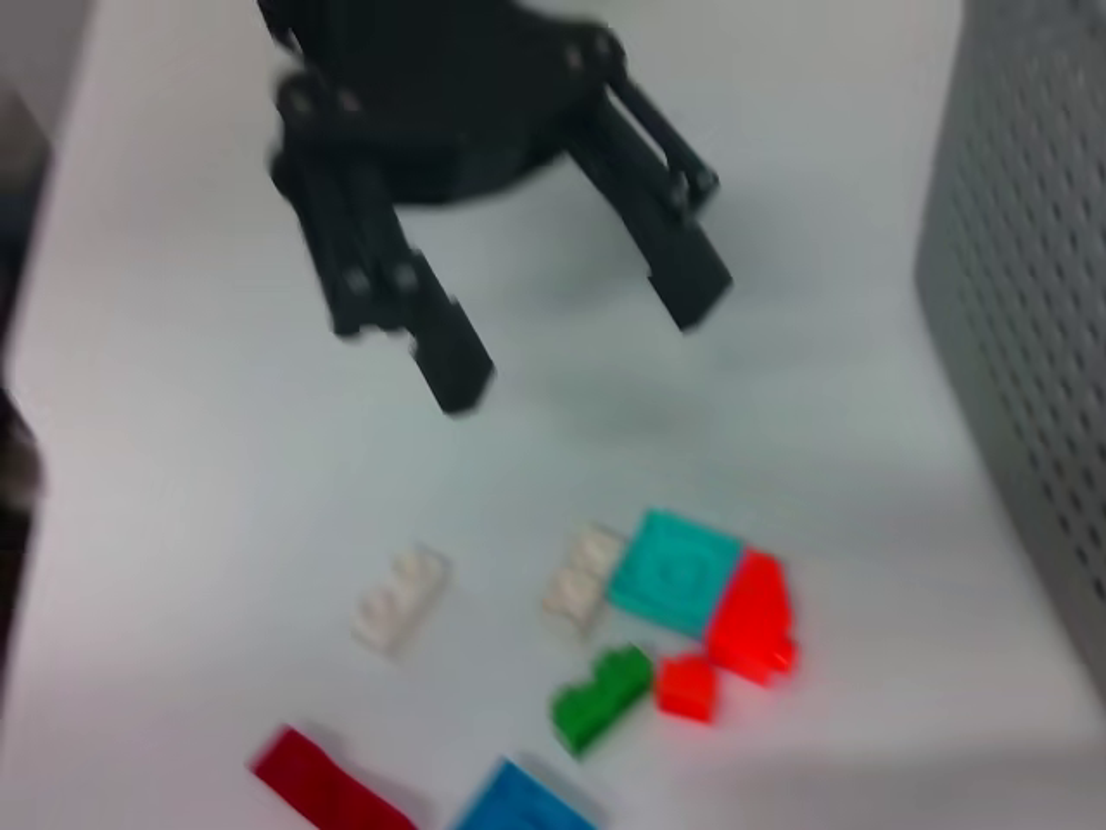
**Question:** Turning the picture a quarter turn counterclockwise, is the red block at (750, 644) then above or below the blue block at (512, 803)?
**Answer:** Above.

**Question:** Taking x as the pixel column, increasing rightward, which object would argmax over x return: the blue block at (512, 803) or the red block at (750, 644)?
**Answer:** The red block.

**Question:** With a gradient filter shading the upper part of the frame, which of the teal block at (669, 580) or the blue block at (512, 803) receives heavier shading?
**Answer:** The teal block.

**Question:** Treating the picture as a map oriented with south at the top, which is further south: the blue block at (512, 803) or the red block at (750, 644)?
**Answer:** The red block.

